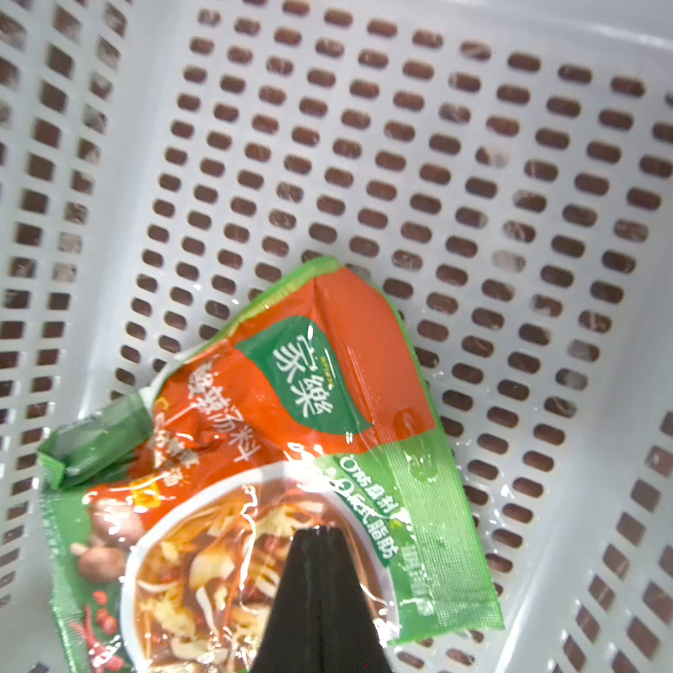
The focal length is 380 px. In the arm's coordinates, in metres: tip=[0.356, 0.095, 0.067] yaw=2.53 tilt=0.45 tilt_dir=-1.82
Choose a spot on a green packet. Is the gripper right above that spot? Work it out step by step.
Green packet: pixel (280, 433)
Going straight down, the gripper lands at: (335, 502)
Gap right in the picture ≈ -0.017 m
Gap up in the picture ≈ 0.020 m
Picture right, in the arm's axes = (cos(yaw), sin(yaw)) = (cos(2.53), sin(2.53)) = (-0.819, 0.574)
Picture up, in the arm's axes = (-sin(yaw), cos(yaw)) = (-0.574, -0.819)
Move = gap right × picture right + gap up × picture up = -0.017 × (-0.819, 0.574) + 0.020 × (-0.574, -0.819) = (0.002, -0.026) m
New position = tip + move = (0.356, 0.095) + (0.002, -0.026) = (0.358, 0.069) m
Distance to move = √(0.002² + (-0.026)²) = 0.026 m
Lined up (within 0.02 m)? 0.026 ≥ 0.02, so no
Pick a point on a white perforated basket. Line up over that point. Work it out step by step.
White perforated basket: pixel (586, 174)
Going straight down, the gripper lands at: (335, 502)
Gap right in the picture ≈ 0.077 m
Gap up in the picture ≈ 0.097 m
Picture right, in the arm's axes = (cos(yaw), sin(yaw)) = (cos(2.53), sin(2.53)) = (-0.819, 0.574)
Picture up, in the arm's axes = (-sin(yaw), cos(yaw)) = (-0.574, -0.819)
Move = gap right × picture right + gap up × picture up = 0.077 × (-0.819, 0.574) + 0.097 × (-0.574, -0.819) = (-0.119, -0.035) m
New position = tip + move = (0.356, 0.095) + (-0.119, -0.035) = (0.237, 0.060) m
Distance to move = √((-0.119)² + (-0.035)²) = 0.124 m
Already lined up (within 0.02 m)? 0.124 ≥ 0.02, so no
